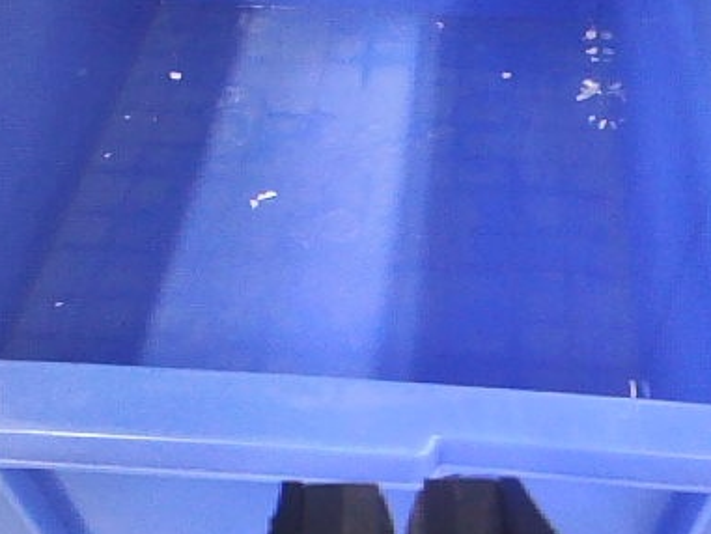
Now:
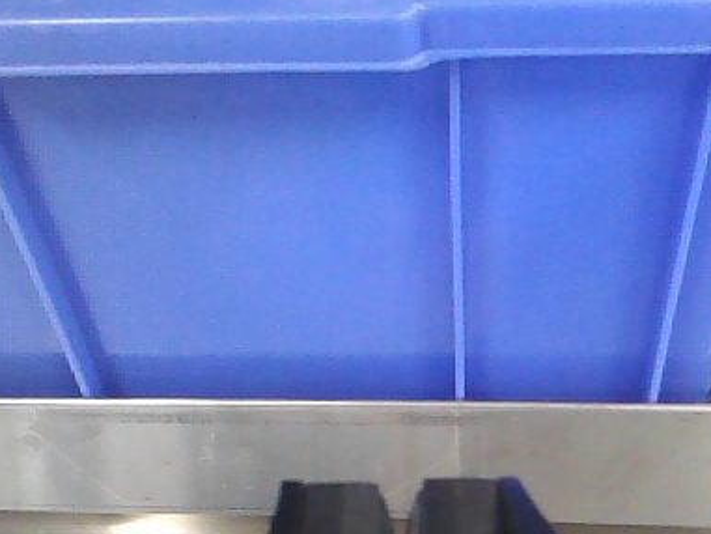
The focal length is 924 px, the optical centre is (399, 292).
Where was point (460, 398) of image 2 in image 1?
out of view
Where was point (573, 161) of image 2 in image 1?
[573, 500]
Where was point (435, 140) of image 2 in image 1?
hidden
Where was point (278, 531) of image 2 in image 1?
on the gripper
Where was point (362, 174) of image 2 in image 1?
hidden
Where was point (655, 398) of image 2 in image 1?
out of view
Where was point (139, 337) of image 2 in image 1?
out of view
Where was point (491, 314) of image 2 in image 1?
out of view
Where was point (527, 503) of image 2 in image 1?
on the gripper
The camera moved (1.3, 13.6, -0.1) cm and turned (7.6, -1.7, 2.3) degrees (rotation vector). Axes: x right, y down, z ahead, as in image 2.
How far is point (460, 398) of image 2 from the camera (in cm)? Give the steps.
Same point in image 1: out of view, so can't triangulate
Depth ~ 33.4 cm
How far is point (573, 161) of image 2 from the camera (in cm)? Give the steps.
Same point in image 1: (573, 500)
Lens distortion: small
Corrected for the turn = (573, 500) rotated by (-7.6, 1.7, -2.3) degrees = (620, 627)
Disparity in y = 627 - 161 = 466 px
Pixels from centre = 627 - 292 = 335 px
Depth = (focal length * move down - pixels from centre * move ahead) / disparity = (924 * 13.6 - 335 * (-0.1)) / 466 = (12566.4 - (-33.5)) / 466 = 12599.9 / 466 = 27.0 cm
